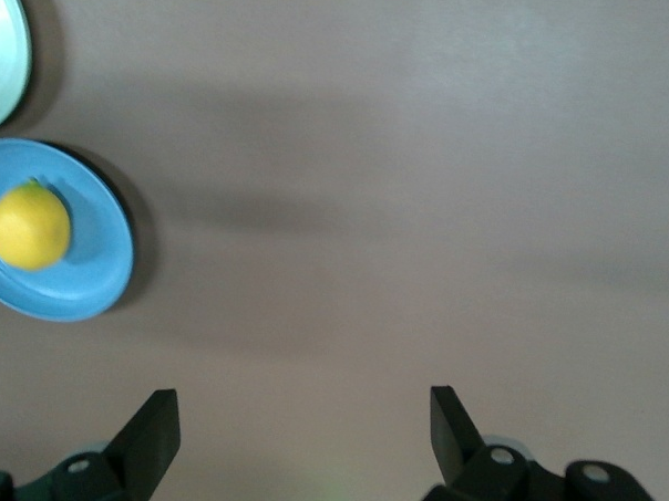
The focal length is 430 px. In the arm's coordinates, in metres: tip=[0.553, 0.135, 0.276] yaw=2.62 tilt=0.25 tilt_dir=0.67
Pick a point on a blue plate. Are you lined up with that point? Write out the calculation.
Blue plate: pixel (85, 282)
Going straight down, the gripper lands at: (346, 202)
Offset right in the image ≈ -0.287 m
Offset up in the image ≈ -0.093 m
Image right, in the arm's axes = (cos(yaw), sin(yaw)) = (cos(2.62), sin(2.62)) = (-0.867, 0.498)
Image up, in the arm's axes = (-sin(yaw), cos(yaw)) = (-0.498, -0.867)
Move = offset right × image right + offset up × image up = -0.287 × (-0.867, 0.498) + (-0.093) × (-0.498, -0.867) = (0.295, -0.062) m
Target = tip + move = (0.553, 0.135) + (0.295, -0.062) = (0.848, 0.073) m
Distance to move = √(0.295² + (-0.062)²) = 0.301 m
Lined up (within 0.02 m)? 0.301 ≥ 0.02, so no
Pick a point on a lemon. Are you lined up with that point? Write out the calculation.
Lemon: pixel (29, 221)
Going straight down, the gripper lands at: (346, 202)
Offset right in the image ≈ -0.288 m
Offset up in the image ≈ -0.005 m
Image right, in the arm's axes = (cos(yaw), sin(yaw)) = (cos(2.62), sin(2.62)) = (-0.867, 0.498)
Image up, in the arm's axes = (-sin(yaw), cos(yaw)) = (-0.498, -0.867)
Move = offset right × image right + offset up × image up = -0.288 × (-0.867, 0.498) + (-0.005) × (-0.498, -0.867) = (0.252, -0.139) m
Target = tip + move = (0.553, 0.135) + (0.252, -0.139) = (0.805, -0.004) m
Distance to move = √(0.252² + (-0.139)²) = 0.288 m
Lined up (within 0.02 m)? 0.288 ≥ 0.02, so no
